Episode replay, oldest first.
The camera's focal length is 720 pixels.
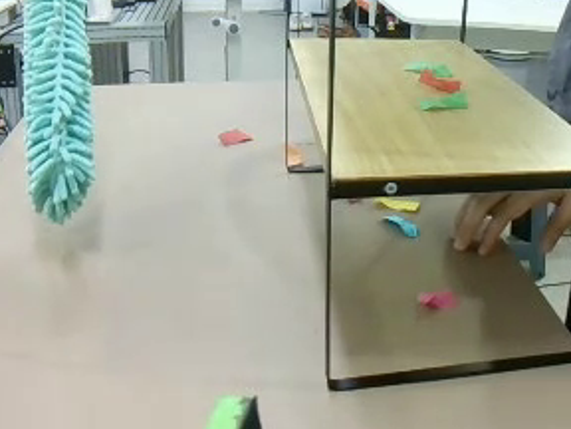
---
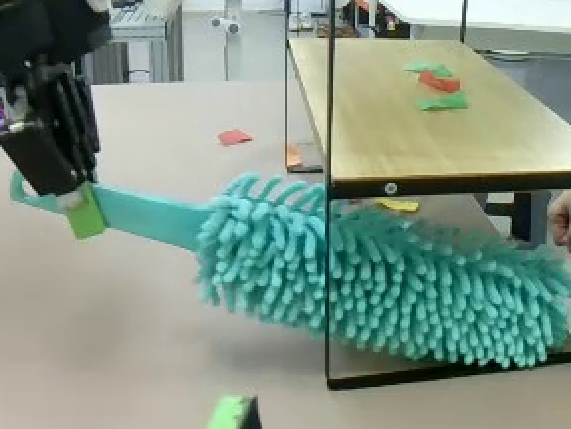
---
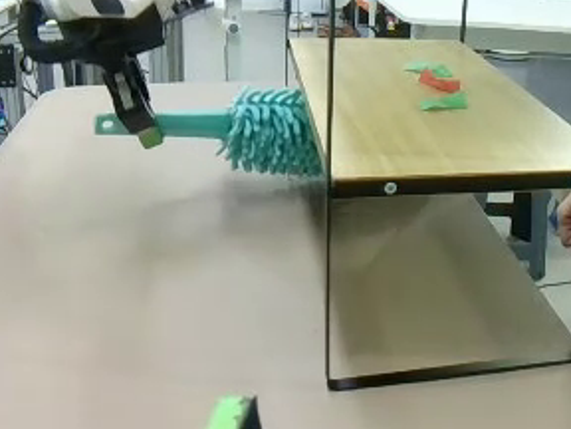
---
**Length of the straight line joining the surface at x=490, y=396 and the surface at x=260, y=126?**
15.0 inches

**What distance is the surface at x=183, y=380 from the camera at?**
20.2 inches

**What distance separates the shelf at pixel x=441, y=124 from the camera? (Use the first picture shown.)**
20.6 inches

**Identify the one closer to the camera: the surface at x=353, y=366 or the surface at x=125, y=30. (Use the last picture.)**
the surface at x=353, y=366

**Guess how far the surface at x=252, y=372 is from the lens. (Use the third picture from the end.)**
20.5 inches

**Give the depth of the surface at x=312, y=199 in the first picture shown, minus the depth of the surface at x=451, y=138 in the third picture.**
11.3 inches

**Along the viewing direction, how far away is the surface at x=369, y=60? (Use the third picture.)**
27.6 inches

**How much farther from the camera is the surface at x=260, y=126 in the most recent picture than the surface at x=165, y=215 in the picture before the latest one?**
10.2 inches

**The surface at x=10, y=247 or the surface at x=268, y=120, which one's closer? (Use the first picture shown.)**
the surface at x=10, y=247

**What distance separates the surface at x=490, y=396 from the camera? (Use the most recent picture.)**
19.2 inches

